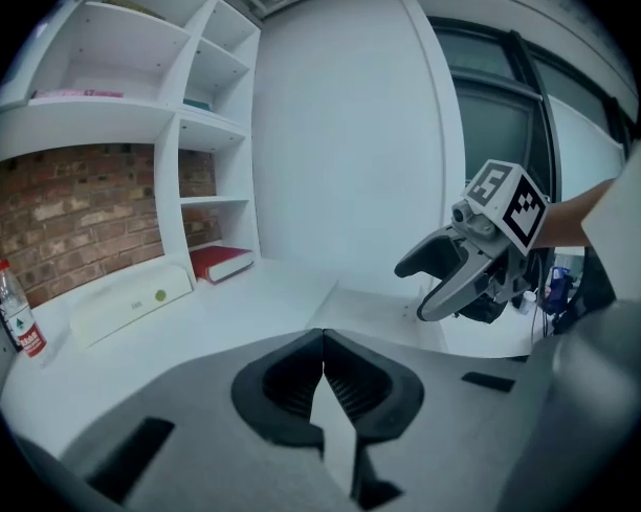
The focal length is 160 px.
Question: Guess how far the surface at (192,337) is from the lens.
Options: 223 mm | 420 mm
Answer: 223 mm

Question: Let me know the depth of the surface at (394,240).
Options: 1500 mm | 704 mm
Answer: 704 mm

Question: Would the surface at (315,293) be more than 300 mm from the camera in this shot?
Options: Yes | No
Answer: Yes

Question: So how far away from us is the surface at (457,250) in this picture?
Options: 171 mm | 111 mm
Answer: 171 mm

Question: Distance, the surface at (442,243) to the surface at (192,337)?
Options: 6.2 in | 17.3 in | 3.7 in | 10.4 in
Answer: 17.3 in

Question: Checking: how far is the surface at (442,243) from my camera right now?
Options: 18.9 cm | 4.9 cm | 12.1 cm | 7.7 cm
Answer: 18.9 cm

